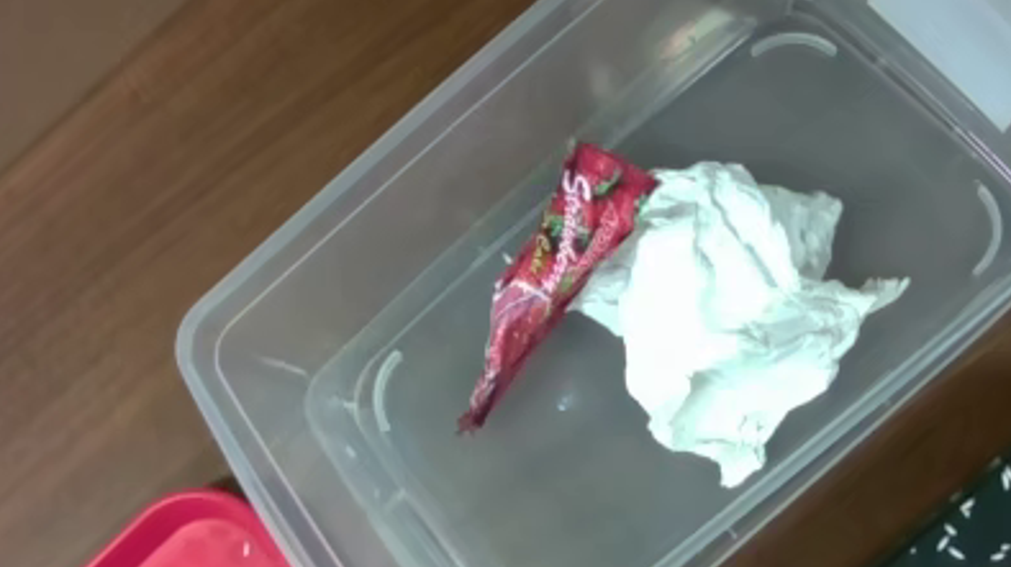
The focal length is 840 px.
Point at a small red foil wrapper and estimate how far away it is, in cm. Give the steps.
Location: (604, 186)
Opposite edges: (466, 430), (620, 157)
Span in pixels = √((620 - 466)² + (430 - 157)²) = 313 px
True span ≈ 13.5 cm
Distance from the camera = focal length × true span / span in pixels = 840 × 13.5 / 313 = 36.2 cm
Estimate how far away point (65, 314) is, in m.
0.445
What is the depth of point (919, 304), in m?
0.355
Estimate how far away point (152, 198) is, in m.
0.448
